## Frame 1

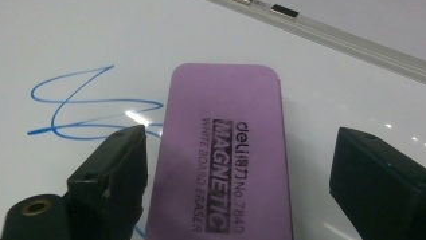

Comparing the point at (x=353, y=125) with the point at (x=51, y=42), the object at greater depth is the point at (x=51, y=42).
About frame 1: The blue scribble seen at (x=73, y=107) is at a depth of 0.161 m.
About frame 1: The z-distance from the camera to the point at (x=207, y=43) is 0.189 m.
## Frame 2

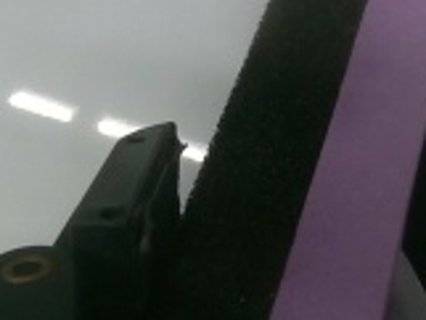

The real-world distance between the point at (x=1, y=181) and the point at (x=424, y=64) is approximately 0.105 m.
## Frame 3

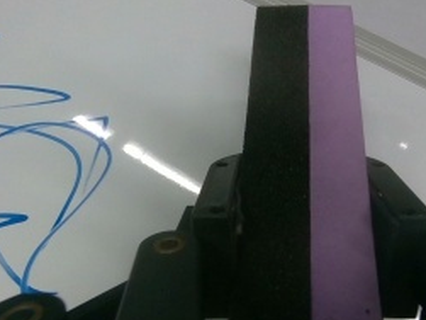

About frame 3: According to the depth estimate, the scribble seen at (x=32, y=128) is 0.143 m from the camera.
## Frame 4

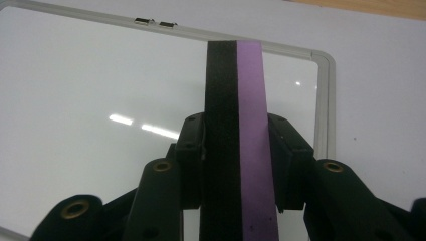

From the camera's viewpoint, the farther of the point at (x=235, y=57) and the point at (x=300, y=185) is the point at (x=235, y=57).
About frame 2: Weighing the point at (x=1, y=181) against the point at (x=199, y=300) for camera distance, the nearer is the point at (x=199, y=300).
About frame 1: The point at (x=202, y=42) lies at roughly 0.190 m from the camera.
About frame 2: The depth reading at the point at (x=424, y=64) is 0.086 m.
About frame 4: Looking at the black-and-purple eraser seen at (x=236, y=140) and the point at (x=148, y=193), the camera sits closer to the point at (x=148, y=193).
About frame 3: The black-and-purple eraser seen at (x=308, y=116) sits 0.094 m from the camera.
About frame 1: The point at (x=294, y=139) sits 0.151 m from the camera.
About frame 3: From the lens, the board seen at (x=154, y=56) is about 0.163 m away.
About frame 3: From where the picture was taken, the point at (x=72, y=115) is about 0.147 m away.
